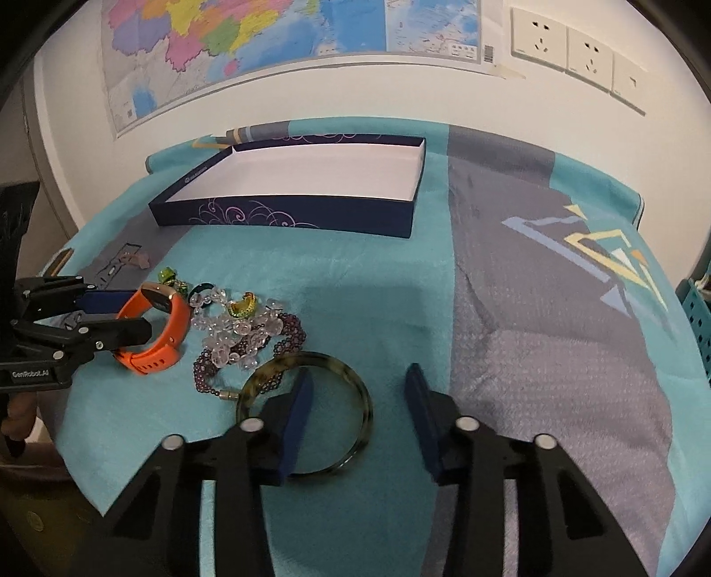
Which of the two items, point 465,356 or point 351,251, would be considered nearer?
point 465,356

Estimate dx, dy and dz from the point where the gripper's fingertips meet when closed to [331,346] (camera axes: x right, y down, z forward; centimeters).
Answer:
(-1.5, -1.6, 1.2)

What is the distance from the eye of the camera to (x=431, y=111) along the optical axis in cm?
31.6

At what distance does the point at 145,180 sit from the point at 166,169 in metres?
0.058

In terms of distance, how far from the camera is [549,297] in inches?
6.02

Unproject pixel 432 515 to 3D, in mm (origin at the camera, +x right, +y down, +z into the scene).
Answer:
(30, 84, 82)

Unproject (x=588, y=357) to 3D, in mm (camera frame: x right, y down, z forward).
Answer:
(133, 29, 113)

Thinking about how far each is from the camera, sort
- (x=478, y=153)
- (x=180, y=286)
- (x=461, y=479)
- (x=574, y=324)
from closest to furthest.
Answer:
(x=461, y=479), (x=574, y=324), (x=180, y=286), (x=478, y=153)

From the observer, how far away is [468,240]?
0.196 metres

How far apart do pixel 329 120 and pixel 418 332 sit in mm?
383

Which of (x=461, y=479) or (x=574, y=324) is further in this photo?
(x=574, y=324)

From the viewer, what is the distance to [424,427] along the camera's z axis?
85 mm

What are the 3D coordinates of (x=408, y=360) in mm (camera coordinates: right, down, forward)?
(25, 27, 133)

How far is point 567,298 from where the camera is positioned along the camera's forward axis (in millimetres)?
150

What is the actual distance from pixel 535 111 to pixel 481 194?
0.704 ft

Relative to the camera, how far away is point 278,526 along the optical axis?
81 millimetres

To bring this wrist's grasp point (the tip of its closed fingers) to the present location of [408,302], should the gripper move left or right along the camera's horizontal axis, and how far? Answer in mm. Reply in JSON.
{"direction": "right", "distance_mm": 28}

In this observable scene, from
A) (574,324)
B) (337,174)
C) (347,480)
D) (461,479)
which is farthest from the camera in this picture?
(337,174)

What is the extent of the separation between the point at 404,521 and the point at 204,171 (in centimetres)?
43.0

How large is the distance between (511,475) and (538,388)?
0.231 feet

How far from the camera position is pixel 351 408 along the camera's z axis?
0.118 m

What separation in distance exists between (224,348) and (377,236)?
0.442ft

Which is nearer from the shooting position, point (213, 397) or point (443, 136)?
point (213, 397)

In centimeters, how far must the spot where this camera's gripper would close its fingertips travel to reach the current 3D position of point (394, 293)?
6.0

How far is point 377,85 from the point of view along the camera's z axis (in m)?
0.306

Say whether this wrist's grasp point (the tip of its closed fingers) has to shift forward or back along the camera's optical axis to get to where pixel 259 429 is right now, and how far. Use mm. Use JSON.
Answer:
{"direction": "back", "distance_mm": 55}

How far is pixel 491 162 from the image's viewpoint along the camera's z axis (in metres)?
0.326
